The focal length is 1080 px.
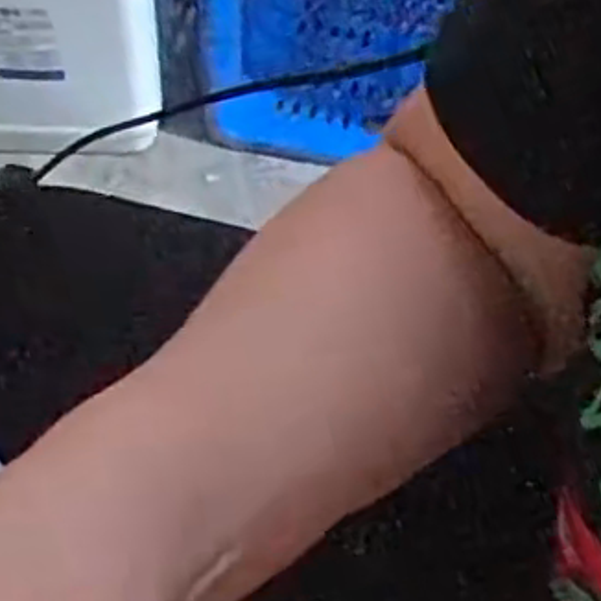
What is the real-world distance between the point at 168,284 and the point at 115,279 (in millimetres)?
23

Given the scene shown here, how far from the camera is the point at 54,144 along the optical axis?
1.020 m

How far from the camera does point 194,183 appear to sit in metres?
1.069

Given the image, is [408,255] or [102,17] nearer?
[408,255]

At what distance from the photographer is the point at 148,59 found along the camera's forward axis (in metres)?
0.944

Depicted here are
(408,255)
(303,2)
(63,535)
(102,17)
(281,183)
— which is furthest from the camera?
(303,2)

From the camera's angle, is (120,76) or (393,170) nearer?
(393,170)

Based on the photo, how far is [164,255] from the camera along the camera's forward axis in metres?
0.457

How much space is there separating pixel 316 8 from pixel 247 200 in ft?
0.927

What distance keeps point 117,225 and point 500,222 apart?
204 mm

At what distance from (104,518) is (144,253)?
11.01 inches

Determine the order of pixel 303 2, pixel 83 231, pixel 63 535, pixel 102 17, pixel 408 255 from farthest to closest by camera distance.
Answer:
pixel 303 2 > pixel 102 17 > pixel 83 231 > pixel 408 255 > pixel 63 535

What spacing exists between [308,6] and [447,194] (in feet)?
3.168

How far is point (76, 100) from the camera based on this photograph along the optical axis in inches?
38.41

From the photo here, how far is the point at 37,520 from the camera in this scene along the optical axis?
176mm

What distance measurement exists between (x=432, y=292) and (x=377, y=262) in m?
0.016

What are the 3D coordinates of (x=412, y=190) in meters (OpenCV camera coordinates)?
(0.030, -0.030, 0.296)

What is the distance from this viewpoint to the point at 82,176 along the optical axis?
104.3 centimetres

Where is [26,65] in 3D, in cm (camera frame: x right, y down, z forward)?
(-24.0, -20.6, 93.3)

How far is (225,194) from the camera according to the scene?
1.081 meters

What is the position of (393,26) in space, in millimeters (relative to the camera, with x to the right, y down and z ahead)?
(101, -296, 1164)

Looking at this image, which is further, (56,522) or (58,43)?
(58,43)

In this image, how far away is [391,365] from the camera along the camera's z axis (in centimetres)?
25.4
